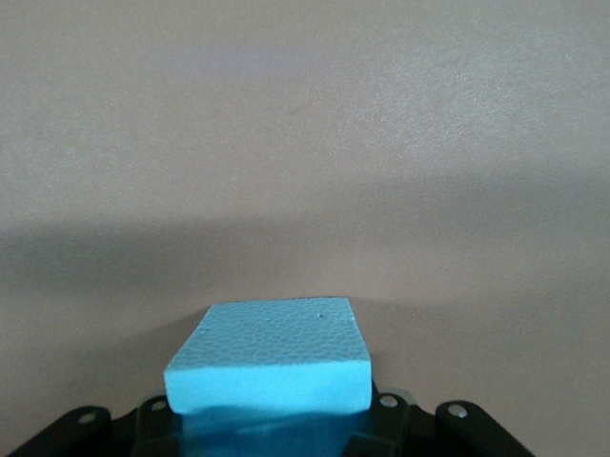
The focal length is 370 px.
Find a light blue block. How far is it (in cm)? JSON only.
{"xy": [270, 357], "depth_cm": 10.6}
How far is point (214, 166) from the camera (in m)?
0.152
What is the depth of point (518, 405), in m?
0.172
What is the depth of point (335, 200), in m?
0.155
